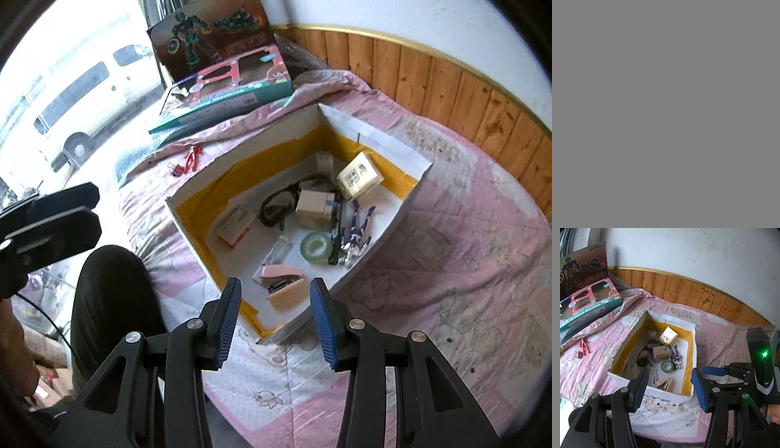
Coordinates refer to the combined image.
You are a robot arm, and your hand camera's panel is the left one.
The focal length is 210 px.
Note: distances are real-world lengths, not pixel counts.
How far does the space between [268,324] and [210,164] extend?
0.240 metres

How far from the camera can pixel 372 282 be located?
0.280 metres

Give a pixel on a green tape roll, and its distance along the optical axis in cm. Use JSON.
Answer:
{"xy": [315, 246], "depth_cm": 31.9}

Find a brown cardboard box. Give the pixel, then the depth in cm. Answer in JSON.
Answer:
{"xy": [313, 208], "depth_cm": 30.8}

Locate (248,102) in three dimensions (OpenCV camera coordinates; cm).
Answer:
(-7.4, -37.3, 54.9)

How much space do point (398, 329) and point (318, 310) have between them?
0.230m

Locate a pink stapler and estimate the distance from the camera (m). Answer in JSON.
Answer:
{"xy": [282, 282], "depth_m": 0.283}

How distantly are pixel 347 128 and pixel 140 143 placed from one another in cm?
63.9

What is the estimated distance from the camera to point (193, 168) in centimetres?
47.9

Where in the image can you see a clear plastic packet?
[276, 254]

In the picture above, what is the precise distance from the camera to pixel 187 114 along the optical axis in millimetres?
551

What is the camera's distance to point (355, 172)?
1.058 ft

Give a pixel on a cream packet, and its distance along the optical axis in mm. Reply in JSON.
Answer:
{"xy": [360, 179], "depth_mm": 316}

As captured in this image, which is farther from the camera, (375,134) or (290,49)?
(290,49)

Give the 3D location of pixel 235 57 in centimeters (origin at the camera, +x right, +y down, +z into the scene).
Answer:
(-14.4, -65.1, 60.7)

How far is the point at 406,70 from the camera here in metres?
0.388

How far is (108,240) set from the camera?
1.432 feet

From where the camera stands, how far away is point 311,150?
0.406 m

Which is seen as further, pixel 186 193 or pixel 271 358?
pixel 186 193

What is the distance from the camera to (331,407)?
198mm

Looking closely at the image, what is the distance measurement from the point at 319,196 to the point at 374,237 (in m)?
0.111

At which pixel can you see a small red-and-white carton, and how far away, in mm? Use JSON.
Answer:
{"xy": [234, 224], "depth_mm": 358}

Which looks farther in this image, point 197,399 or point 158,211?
point 158,211
